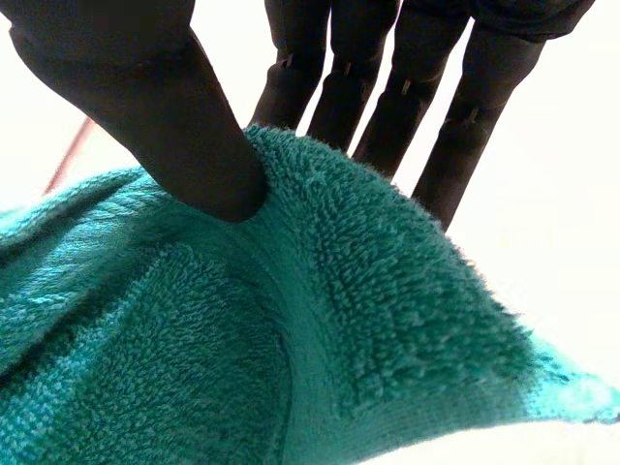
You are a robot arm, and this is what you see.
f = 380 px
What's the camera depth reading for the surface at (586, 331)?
Around 45.3 cm
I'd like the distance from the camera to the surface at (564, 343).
Around 45.4 cm
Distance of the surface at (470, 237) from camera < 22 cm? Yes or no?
No
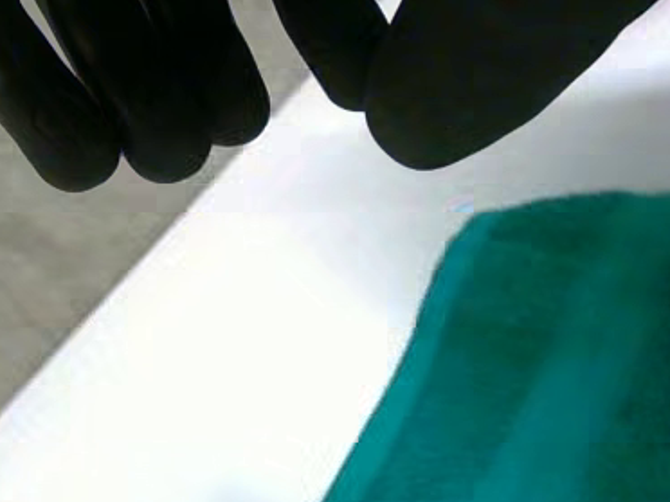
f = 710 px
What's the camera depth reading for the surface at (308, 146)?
Around 66.5 cm
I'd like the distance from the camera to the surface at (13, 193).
Around 58.2 cm
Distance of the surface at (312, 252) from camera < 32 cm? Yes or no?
No
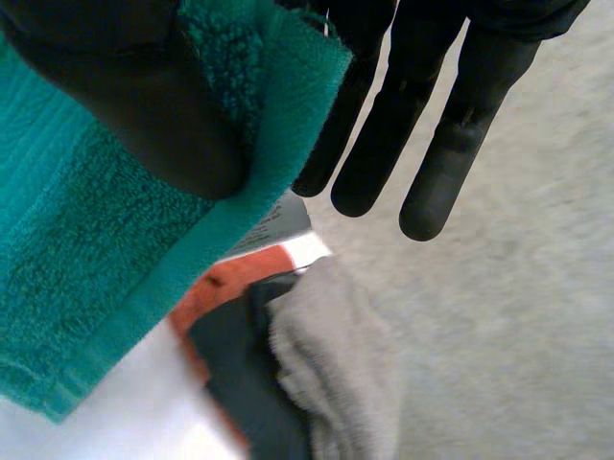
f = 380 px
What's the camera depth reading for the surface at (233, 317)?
Around 36.9 cm
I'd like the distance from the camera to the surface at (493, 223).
Around 59.6 cm
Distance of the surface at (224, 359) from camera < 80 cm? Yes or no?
Yes
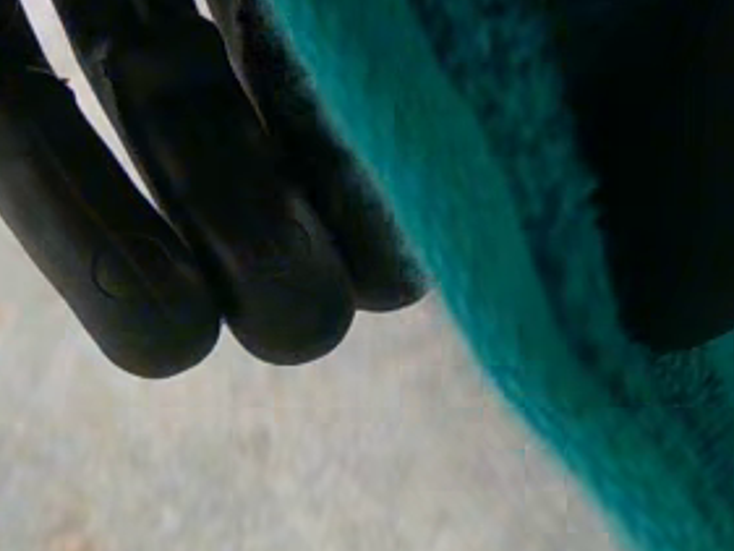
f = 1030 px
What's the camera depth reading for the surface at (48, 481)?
Around 54.7 cm
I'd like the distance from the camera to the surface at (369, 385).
Around 58.9 cm
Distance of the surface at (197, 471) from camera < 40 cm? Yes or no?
No
